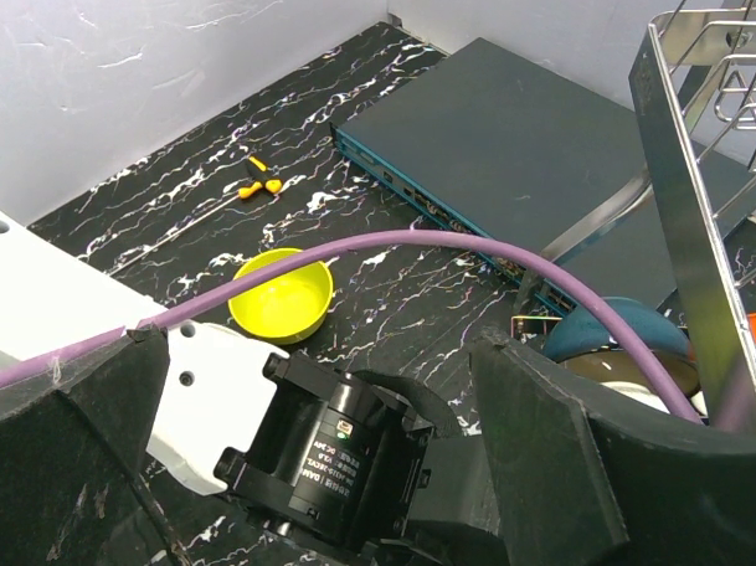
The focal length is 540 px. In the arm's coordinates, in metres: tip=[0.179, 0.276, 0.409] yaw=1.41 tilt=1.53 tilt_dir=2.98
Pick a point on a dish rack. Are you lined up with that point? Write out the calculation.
Dish rack: pixel (742, 50)
Spot straight below the gripper: (353, 460)
Gap right in the image ≈ 0.208 m
Gap up in the image ≈ 0.172 m
Image right, in the arm's axes = (cos(yaw), sin(yaw)) = (cos(1.41), sin(1.41)) = (0.160, 0.987)
Image up, in the arm's axes = (-sin(yaw), cos(yaw)) = (-0.987, 0.160)
Move = gap right × image right + gap up × image up = 0.208 × (0.160, 0.987) + 0.172 × (-0.987, 0.160) = (-0.136, 0.233) m
Target = tip + move = (0.179, 0.276) + (-0.136, 0.233) = (0.043, 0.509) m
Length of the move = √((-0.136)² + 0.233²) = 0.270 m
Lined up (within 0.02 m)? 0.270 ≥ 0.02, so no
